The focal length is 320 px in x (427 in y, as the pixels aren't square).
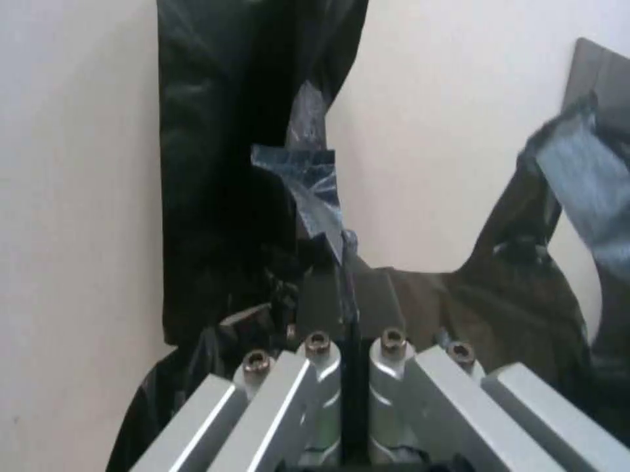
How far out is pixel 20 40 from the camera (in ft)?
0.86

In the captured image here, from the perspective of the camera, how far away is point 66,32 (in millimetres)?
271

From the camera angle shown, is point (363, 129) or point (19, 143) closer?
point (19, 143)

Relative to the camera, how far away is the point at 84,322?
1.080 feet

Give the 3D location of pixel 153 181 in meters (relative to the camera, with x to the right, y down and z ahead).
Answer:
(-0.162, -0.044, 0.321)

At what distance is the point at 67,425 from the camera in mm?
347

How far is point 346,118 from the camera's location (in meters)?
0.40

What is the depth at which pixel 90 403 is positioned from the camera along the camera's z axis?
350 millimetres

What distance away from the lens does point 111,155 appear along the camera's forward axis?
30.4 cm

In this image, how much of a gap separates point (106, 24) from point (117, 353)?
0.820ft

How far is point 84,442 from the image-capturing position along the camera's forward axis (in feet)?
1.17

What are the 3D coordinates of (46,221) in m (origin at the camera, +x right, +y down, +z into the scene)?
(-0.252, -0.013, 0.297)

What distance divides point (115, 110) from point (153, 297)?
148 mm

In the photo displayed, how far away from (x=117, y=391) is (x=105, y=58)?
0.26 meters

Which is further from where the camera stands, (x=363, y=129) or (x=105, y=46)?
(x=363, y=129)

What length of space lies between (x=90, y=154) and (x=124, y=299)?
0.12 metres

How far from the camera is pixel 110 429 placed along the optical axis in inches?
14.41

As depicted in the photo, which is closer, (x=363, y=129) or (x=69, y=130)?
(x=69, y=130)

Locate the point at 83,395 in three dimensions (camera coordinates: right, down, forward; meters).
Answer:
(-0.252, 0.128, 0.346)

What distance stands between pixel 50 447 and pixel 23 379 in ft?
0.23

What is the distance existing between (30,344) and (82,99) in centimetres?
19.1
